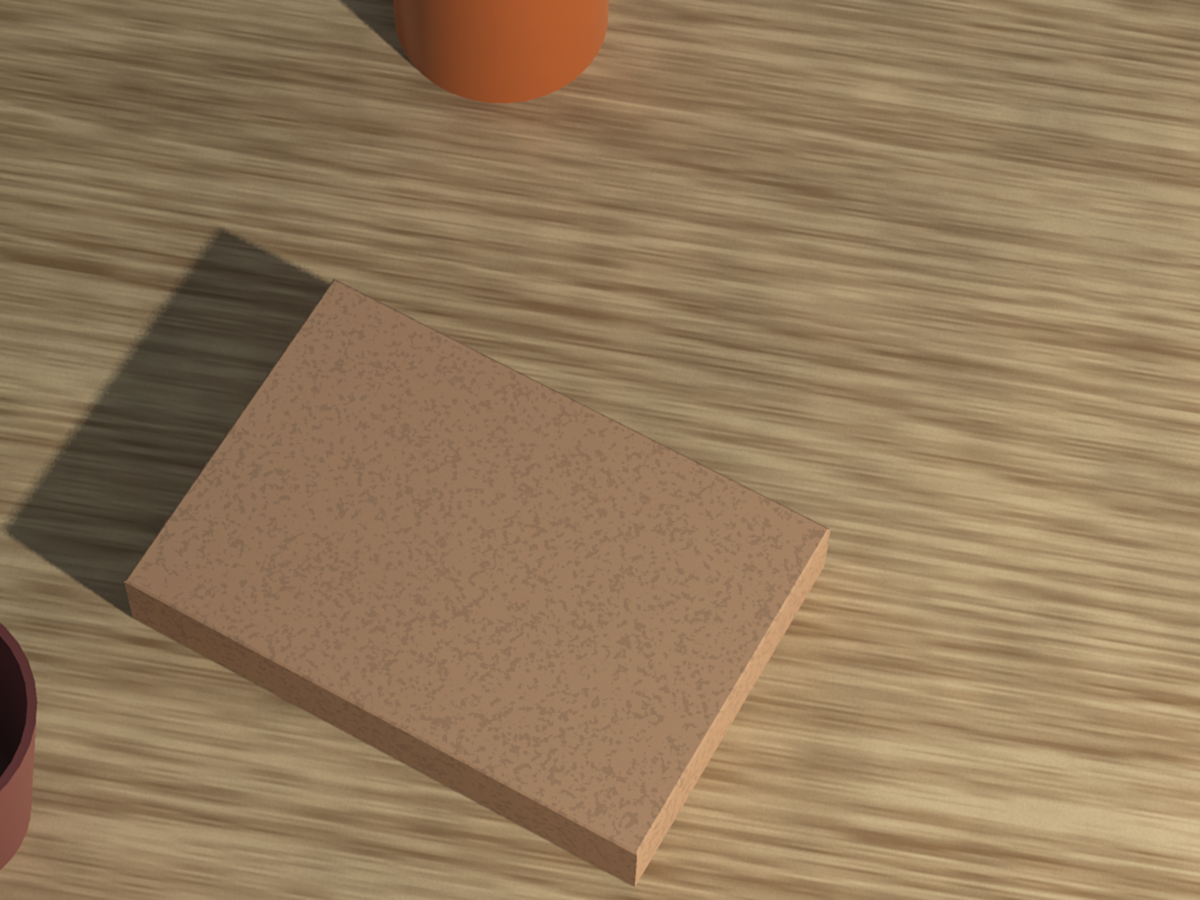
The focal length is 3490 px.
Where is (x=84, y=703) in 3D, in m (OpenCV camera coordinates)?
(-0.172, 0.085, 1.164)

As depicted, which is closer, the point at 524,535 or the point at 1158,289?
the point at 524,535

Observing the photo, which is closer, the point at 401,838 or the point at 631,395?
the point at 401,838

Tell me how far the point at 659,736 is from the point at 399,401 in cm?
15.0

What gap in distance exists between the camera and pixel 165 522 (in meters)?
1.162

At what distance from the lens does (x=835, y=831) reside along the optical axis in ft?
3.767

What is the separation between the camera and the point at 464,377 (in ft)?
3.900

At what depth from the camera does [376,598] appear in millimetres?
1150

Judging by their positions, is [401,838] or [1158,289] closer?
[401,838]

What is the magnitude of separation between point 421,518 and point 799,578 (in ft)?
0.418

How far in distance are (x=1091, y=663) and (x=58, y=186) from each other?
15.94 inches

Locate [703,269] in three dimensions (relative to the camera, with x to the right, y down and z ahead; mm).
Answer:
(37, -64, 1245)

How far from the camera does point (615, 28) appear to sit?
129.1 centimetres

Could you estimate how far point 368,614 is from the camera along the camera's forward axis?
1.148m

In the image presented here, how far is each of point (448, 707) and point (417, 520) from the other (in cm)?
6.8

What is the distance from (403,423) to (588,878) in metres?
0.166

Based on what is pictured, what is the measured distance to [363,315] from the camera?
1199 millimetres

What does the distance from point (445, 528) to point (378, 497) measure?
2.5 centimetres

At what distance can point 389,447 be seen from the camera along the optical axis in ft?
3.858

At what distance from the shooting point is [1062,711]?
116.9 centimetres

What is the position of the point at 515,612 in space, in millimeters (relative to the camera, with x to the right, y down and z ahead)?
(-28, 53, 1149)
